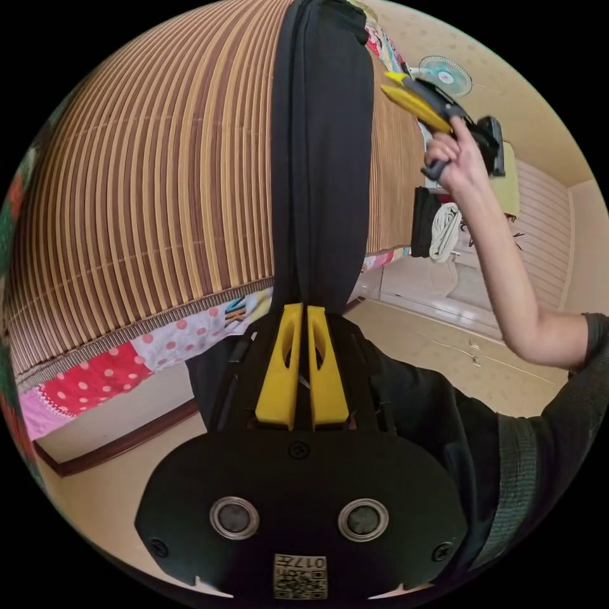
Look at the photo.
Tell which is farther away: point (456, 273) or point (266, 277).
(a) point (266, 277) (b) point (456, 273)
(b)
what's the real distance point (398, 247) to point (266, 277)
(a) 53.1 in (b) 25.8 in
(b)
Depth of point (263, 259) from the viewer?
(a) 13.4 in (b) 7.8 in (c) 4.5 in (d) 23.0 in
(b)
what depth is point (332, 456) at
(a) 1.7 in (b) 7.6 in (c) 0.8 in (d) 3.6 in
(a)
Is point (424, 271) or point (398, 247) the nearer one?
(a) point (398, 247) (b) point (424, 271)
(a)
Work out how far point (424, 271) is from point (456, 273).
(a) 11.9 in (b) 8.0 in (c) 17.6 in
(c)
